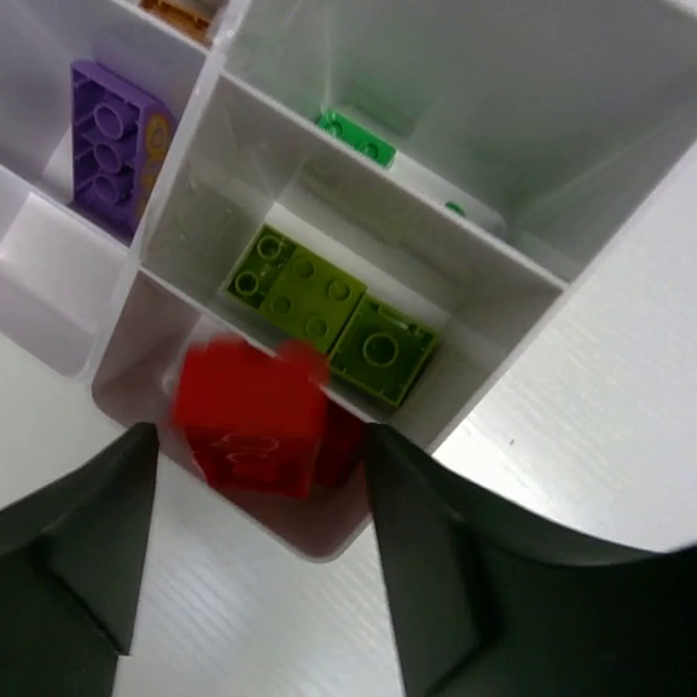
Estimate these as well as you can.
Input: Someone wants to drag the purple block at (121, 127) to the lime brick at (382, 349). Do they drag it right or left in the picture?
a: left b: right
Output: b
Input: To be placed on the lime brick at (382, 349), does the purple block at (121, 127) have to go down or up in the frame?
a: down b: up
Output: a
